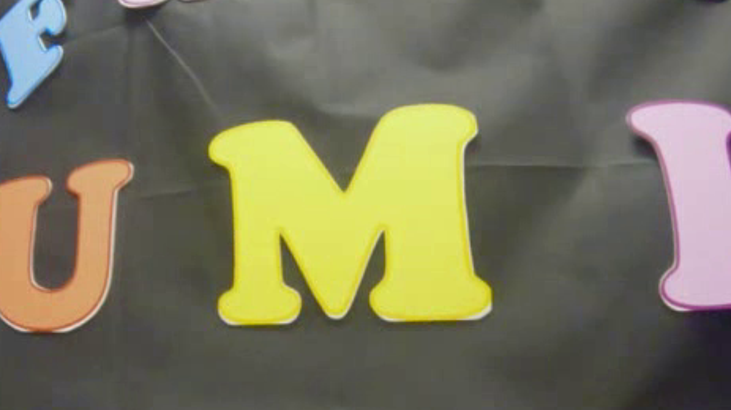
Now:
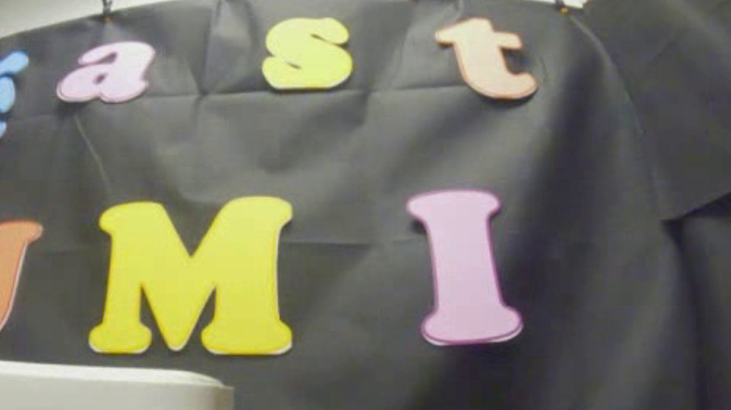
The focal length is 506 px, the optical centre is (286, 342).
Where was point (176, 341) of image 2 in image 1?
[335, 306]
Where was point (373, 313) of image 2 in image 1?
[596, 262]
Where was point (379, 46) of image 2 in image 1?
out of view
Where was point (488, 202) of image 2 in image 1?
[724, 121]
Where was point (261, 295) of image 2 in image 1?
[447, 238]
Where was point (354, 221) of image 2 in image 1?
[558, 136]
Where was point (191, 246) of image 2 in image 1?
[342, 176]
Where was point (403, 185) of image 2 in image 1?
[614, 89]
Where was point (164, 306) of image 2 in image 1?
[315, 259]
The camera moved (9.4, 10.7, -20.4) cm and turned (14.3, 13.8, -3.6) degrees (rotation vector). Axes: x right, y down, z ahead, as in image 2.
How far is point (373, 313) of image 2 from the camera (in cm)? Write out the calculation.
In image 1: (596, 262)
Lens distortion: too large to triangulate
Estimated depth ≈ 78.3 cm
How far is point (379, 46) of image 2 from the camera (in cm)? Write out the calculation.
In image 1: out of view, so can't triangulate
Estimated depth ≈ 88.3 cm
